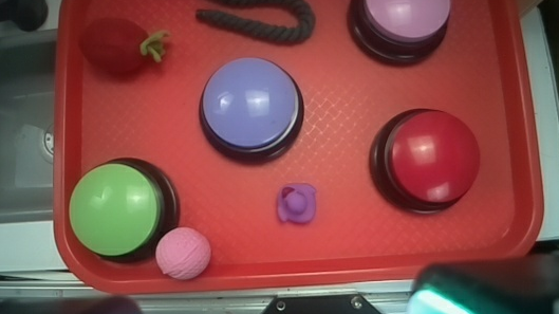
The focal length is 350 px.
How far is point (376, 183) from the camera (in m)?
0.288
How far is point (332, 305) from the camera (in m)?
0.266
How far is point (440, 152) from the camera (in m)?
0.256
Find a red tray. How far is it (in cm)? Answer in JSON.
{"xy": [303, 271], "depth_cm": 27.6}
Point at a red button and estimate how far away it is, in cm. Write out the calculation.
Location: (427, 157)
Opposite edges: (397, 124), (465, 192)
Size in pixels = √((465 − 397)² + (192 − 124)²) = 96 px
Real size ≈ 7.4 cm
Distance from the camera = focal length × real size ÷ size in pixels = 350 × 7.4 ÷ 96 = 27.0 cm
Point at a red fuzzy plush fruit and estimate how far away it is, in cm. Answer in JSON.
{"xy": [116, 44], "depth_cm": 26.4}
